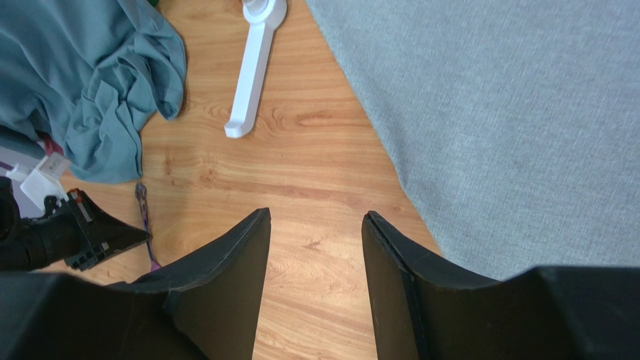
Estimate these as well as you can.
What distance is the cloth near (x=494, y=81) from the camera at (cm)? Answer in a sentence.
=> From the viewpoint of this photo, the cloth near (x=494, y=81) is 32.9 cm away.
Is the cloth near (x=494, y=81) found on the right side of the jaws from the camera's view?
=> yes
